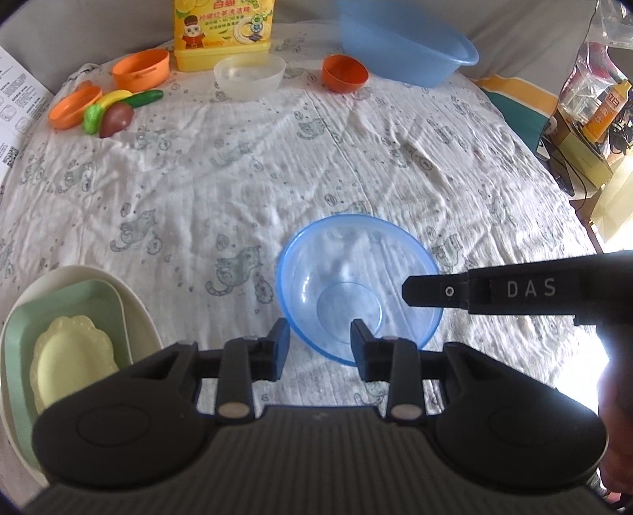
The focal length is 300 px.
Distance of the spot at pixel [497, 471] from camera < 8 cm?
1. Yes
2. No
1

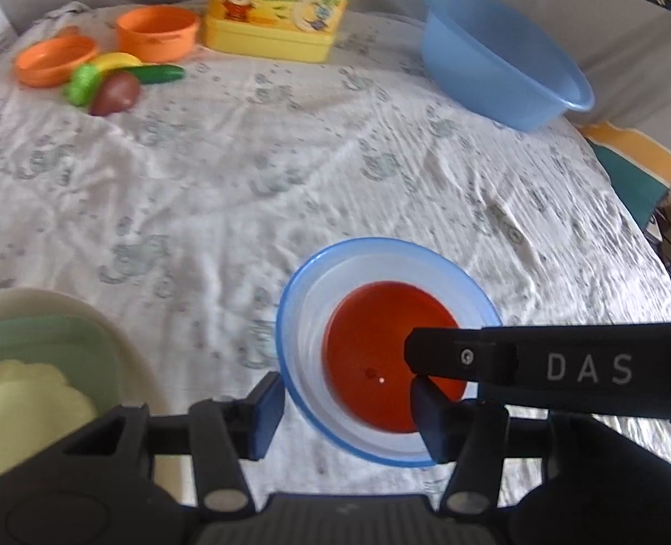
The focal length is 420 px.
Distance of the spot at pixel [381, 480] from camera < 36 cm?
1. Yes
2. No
1

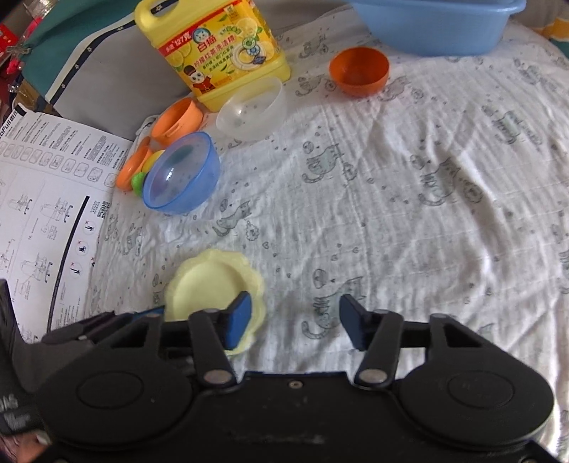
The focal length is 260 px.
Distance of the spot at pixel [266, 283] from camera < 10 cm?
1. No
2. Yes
1

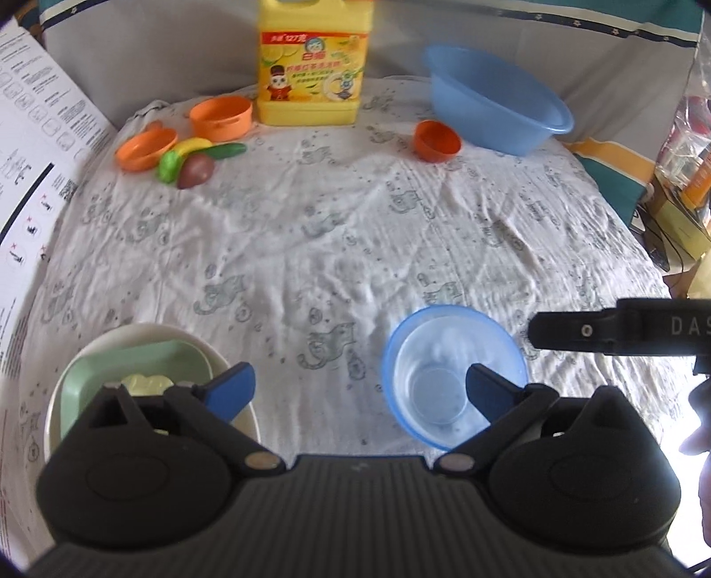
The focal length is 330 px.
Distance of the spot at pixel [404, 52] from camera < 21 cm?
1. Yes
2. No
2

